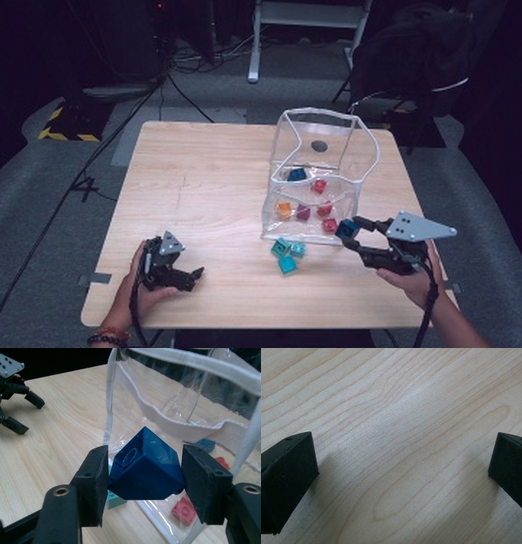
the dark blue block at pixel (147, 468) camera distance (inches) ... 3
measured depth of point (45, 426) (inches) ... 15
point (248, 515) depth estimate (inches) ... 2
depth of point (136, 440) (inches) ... 4
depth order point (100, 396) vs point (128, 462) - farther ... point (100, 396)
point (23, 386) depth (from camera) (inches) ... 15
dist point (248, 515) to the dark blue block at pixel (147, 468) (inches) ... 2
